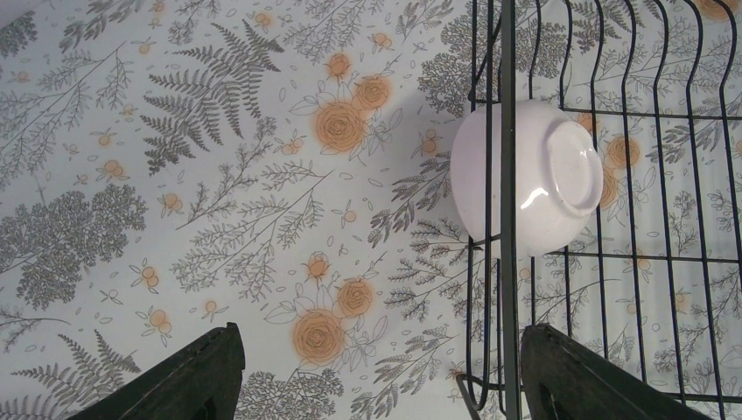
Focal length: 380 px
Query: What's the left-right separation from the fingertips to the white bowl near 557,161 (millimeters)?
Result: Right 105 mm
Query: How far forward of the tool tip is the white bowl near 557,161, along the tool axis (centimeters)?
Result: Approximately 14.2 cm
